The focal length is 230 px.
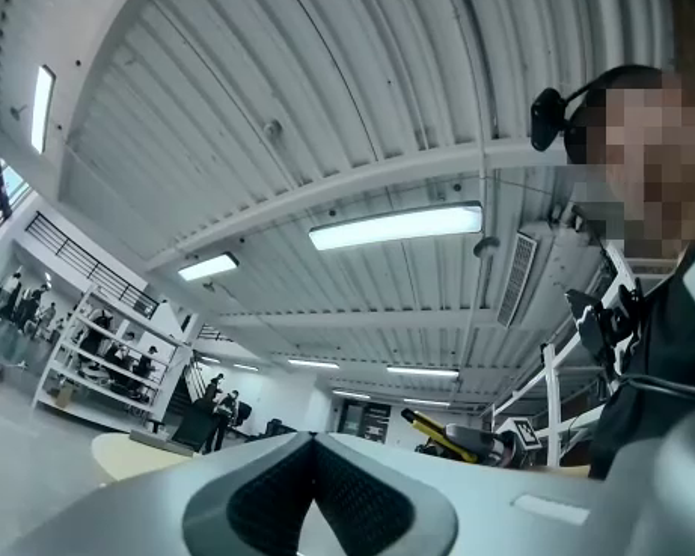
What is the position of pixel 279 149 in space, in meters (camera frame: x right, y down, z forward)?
(-0.484, -0.996, 1.627)

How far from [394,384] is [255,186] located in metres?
5.380

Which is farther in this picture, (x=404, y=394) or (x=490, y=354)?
(x=404, y=394)

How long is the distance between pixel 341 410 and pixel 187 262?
5.100m

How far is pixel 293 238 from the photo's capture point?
2.371 meters

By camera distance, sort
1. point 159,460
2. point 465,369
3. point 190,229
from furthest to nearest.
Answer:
point 465,369 > point 190,229 > point 159,460

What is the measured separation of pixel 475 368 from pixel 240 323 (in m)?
4.739

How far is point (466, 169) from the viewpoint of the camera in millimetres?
1337

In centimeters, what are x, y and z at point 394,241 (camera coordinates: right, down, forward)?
(43.6, -34.1, 216.3)

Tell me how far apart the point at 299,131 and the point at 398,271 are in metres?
1.625

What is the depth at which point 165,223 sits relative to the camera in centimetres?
238.8

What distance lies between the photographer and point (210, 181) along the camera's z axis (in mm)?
1883

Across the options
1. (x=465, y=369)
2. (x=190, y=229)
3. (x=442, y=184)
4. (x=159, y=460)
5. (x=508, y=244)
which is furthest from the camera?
(x=465, y=369)

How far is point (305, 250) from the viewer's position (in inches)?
98.14

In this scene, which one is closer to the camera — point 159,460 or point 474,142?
point 159,460

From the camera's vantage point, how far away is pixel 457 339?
3.345 meters

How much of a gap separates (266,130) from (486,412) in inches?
262.46

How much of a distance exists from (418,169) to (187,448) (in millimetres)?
2399

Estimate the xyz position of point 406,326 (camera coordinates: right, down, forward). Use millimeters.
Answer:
(794, 626, 2987)

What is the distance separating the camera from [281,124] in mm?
1471

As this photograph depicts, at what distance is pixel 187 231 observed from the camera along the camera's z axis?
2.460 metres

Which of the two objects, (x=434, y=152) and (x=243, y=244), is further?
(x=243, y=244)

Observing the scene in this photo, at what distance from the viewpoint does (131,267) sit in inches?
117.44
